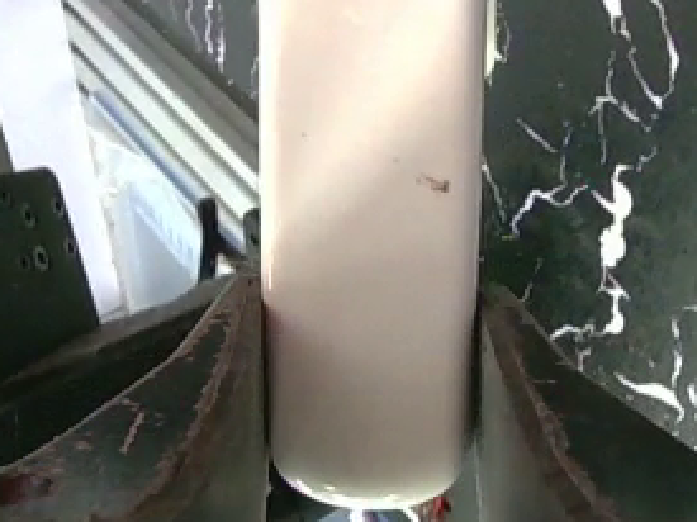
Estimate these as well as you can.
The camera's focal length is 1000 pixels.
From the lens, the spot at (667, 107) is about 23.5cm away.
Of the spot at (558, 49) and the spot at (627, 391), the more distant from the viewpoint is the spot at (627, 391).
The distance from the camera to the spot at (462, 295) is 12.7cm.
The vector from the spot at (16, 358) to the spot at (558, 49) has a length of 15.3cm.
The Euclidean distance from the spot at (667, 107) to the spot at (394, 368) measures 13.7cm.
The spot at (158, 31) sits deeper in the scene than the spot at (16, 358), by 32.3cm.
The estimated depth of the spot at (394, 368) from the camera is 12.9cm.
